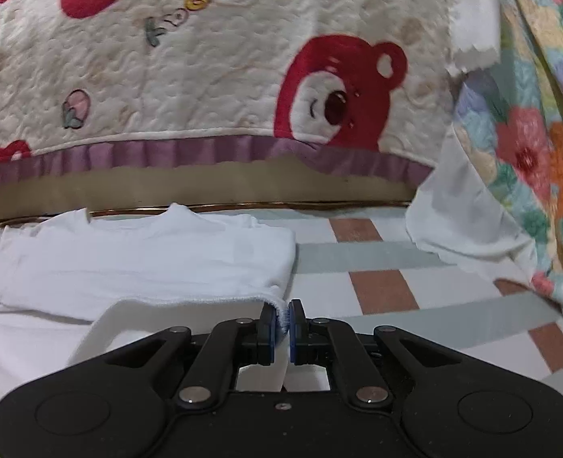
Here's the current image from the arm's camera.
[request] Say how far the checked blanket seen at 387,279 is from the tan headboard seen at 190,191. I need it in centimeters.
[reply] 33.5 cm
[request] How far is the checked blanket seen at 387,279 from me, looking through this camera in centimeters?
[reply] 34.2 cm
[request] Find the depth of pixel 408,134. I need it in centimeters.
[reply] 44.2 cm
[request] Pick the nearer of pixel 448,332 and pixel 333,144.
[reply] pixel 448,332
[request] Range to the tan headboard seen at 190,191 in centimeters?
[reply] 48.1 cm
[request] the depth at pixel 348,141 in centimeters?
[reply] 41.9 cm
[request] What's the depth of pixel 163,4 in this frame in centimeters?
[reply] 32.2 cm
[request] what is distance of pixel 189,256 to the camera
I need it in centimeters.
[reply] 34.9 cm
